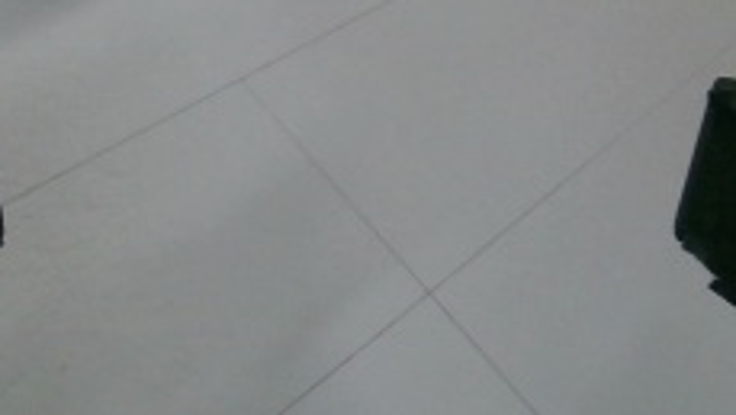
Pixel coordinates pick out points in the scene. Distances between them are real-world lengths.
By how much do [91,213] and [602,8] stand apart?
214mm

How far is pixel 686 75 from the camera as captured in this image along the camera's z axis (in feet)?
0.923

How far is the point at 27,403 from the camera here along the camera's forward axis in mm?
168

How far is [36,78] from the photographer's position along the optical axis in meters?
0.211

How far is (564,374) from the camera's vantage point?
0.210 m

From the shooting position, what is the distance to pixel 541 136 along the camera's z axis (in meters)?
0.250

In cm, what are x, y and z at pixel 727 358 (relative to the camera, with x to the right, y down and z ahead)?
(10.7, 4.5, 22.6)

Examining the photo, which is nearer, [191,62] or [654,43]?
[191,62]

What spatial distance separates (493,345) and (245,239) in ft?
0.255

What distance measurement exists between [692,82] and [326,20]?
0.471 feet

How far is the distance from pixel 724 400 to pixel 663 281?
0.038 metres

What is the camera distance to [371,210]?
219 mm

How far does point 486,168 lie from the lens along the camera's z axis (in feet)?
0.780

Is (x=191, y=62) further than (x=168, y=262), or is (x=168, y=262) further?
(x=191, y=62)

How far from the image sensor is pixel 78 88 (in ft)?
0.700

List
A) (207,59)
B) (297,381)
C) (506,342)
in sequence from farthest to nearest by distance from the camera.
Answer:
(207,59) > (506,342) > (297,381)

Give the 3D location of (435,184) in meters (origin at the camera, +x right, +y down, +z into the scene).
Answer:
(0.021, -0.008, 0.230)

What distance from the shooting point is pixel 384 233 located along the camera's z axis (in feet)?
0.711

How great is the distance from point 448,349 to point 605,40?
0.485 ft

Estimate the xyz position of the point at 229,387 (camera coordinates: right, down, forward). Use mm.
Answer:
(-37, 47, 183)

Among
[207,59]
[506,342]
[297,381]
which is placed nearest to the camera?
[297,381]

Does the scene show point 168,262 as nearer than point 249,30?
Yes

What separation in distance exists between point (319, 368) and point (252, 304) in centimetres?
2.6
